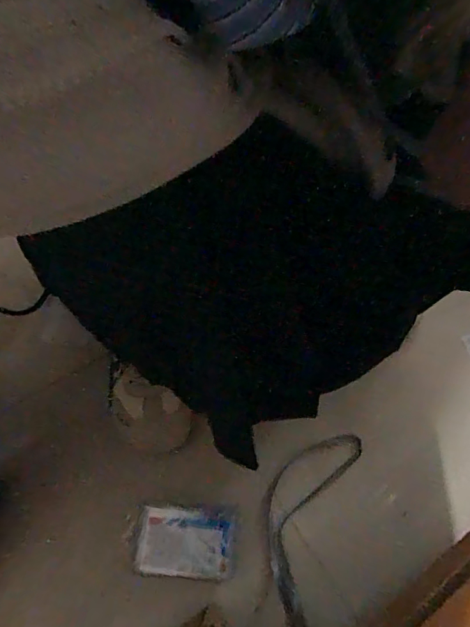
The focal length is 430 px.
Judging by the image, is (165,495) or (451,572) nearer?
(451,572)

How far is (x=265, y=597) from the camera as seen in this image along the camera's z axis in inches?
18.15

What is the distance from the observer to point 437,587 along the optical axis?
409 mm

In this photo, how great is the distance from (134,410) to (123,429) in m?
0.028

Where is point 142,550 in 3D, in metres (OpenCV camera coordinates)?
(-0.102, 0.262, 0.478)

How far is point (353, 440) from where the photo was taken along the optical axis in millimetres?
545

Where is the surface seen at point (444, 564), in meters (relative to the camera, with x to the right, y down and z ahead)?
(0.204, 0.246, 0.423)

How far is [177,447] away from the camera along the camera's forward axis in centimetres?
52.9

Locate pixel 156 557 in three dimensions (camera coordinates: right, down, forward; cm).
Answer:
(-8.6, 26.8, 47.6)

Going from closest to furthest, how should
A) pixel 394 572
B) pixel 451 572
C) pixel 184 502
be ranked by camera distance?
1. pixel 451 572
2. pixel 394 572
3. pixel 184 502

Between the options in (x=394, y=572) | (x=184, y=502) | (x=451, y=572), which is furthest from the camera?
(x=184, y=502)

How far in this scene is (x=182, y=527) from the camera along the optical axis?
1.613ft

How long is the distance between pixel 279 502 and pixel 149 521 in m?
0.154

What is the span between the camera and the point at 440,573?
0.418 meters

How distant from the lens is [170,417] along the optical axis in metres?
0.537

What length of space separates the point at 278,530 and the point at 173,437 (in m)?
0.164

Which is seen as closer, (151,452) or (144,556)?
(144,556)

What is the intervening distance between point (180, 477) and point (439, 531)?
0.317 m

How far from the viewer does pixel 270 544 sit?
19.55 inches

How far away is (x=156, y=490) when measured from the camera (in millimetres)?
509

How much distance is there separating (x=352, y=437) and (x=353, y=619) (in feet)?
0.636

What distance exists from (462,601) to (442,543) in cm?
10.7

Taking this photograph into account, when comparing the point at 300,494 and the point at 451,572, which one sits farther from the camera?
the point at 300,494
